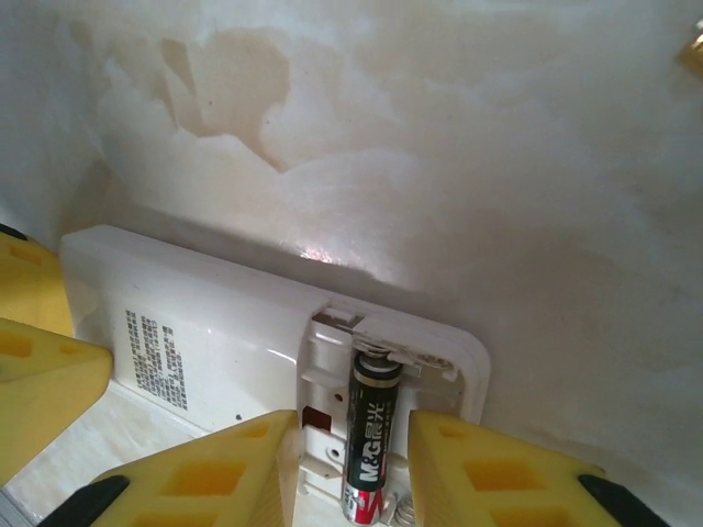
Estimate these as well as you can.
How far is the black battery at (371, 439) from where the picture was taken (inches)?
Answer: 3.6 in
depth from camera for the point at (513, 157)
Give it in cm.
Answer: 7.7 cm
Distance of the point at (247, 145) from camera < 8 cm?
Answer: No
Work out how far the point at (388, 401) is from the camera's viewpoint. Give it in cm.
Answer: 8.9 cm
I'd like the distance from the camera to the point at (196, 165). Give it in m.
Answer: 0.113 m
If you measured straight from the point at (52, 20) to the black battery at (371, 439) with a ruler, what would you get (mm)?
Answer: 144 mm
